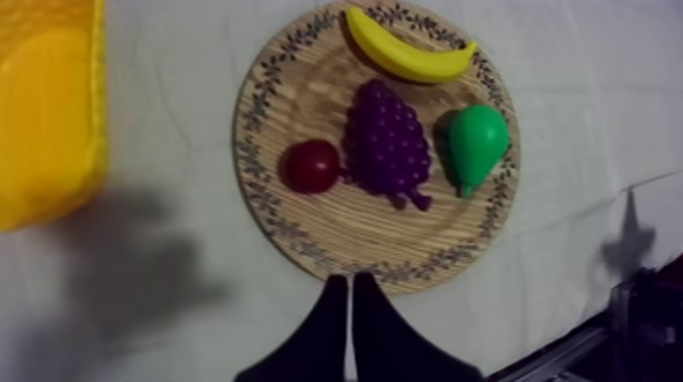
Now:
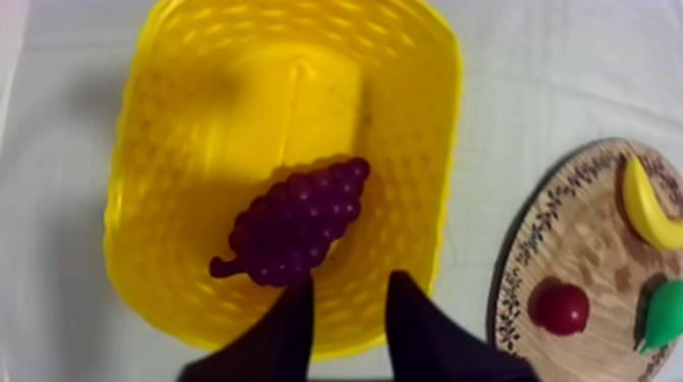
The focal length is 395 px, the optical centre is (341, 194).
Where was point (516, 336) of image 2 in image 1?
[277, 201]
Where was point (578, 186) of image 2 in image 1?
[296, 50]
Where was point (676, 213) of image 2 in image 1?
[444, 48]
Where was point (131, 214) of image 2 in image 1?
out of view
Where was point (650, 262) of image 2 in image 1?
[434, 102]
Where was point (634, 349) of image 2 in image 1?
[458, 196]
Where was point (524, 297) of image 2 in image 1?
[270, 161]
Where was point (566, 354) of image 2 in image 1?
[356, 212]
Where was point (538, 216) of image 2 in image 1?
[257, 86]
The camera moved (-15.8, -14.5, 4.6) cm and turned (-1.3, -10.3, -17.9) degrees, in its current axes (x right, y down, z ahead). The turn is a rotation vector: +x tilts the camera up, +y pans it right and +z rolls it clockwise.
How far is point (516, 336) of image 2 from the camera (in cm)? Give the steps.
In image 1: (277, 201)
Lens distortion: too large to triangulate
Depth by eye: about 32.8 cm
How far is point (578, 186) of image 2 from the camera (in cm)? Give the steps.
In image 1: (296, 50)
Lens distortion: too large to triangulate
Depth by eye: about 33.1 cm
